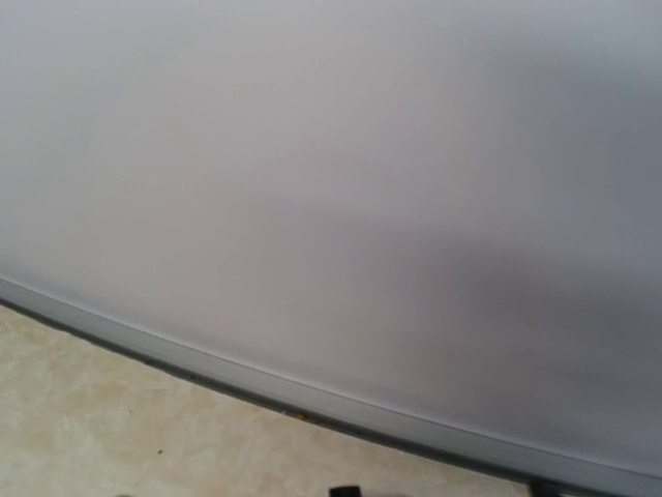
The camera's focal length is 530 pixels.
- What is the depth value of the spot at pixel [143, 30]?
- 225 mm
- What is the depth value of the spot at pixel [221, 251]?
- 326 mm
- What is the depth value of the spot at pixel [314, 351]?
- 375 mm
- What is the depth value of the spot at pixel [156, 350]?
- 441 mm
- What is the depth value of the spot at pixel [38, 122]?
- 300 mm
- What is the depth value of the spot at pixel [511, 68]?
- 181 mm
